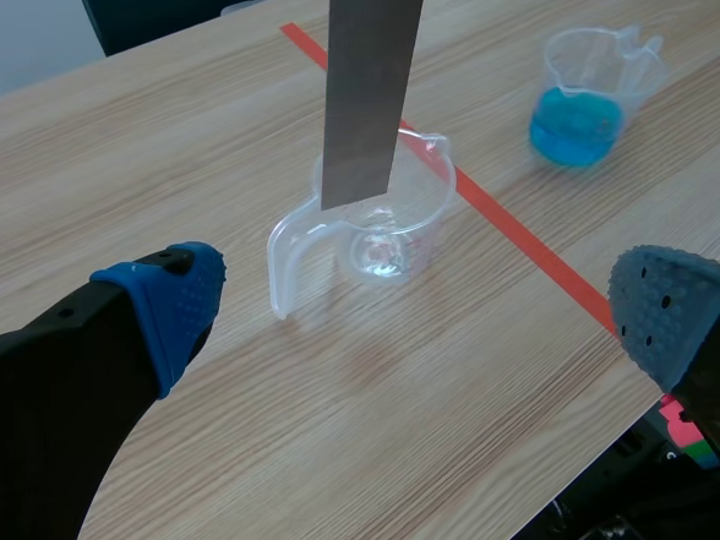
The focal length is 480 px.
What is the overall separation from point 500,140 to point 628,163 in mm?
116

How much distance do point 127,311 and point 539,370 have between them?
29.3 cm

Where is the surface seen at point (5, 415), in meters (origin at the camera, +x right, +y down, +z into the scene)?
(-0.045, 0.018, 0.061)

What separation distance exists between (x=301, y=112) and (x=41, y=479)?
442 mm

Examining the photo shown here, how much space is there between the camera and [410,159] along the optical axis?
329mm

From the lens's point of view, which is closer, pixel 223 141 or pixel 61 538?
pixel 61 538

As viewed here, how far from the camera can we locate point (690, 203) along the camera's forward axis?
399mm

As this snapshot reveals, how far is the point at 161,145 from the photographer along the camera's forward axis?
1.469 ft

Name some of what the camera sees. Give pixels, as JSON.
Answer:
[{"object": "plate", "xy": [367, 91]}]

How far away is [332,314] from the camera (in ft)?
1.144

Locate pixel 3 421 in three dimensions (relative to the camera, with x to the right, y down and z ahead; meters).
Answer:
(-0.045, 0.019, 0.061)

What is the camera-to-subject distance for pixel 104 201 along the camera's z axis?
0.411 meters

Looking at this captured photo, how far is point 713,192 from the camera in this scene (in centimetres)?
40.5

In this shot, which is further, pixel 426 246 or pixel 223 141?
pixel 223 141

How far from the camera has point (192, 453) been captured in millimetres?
298

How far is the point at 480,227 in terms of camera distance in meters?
0.388

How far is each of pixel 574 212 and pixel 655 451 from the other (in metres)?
0.211
